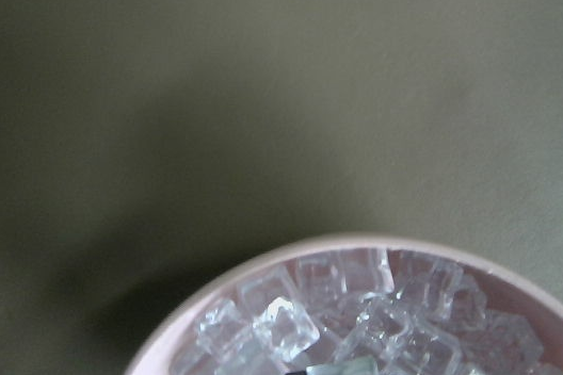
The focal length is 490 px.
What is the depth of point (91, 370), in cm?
27.3
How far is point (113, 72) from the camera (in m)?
0.266
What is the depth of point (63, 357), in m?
0.274
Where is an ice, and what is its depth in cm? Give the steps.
Location: (504, 347)
Opposite edges: (481, 367), (527, 321)
Size in the image = √((527 − 481)² + (367 − 321)²) = 65 px
True size ≈ 2.7 cm
Distance = focal length × true size / size in the image = 490 × 2.7 / 65 = 20.4 cm
